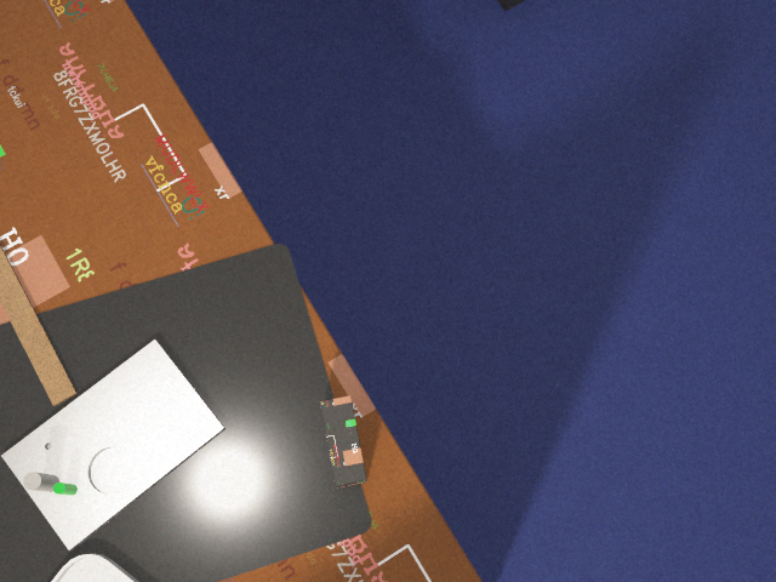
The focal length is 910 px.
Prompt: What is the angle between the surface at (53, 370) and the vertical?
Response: 90 deg

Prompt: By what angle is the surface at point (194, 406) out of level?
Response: 0 deg

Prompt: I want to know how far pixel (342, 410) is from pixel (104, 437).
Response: 10.8 inches

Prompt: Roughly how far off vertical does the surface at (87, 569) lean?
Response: 90 deg

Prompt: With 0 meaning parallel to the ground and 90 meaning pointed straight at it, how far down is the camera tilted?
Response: 76 deg

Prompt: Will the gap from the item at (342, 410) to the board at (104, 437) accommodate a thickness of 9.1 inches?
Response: no

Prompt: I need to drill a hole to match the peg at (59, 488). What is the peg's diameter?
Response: 0.5 inches

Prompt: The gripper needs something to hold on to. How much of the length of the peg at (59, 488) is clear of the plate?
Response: 1.7 inches

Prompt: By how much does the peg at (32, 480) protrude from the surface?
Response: 2.4 inches

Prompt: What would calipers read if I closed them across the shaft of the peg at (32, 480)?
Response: 0.7 inches

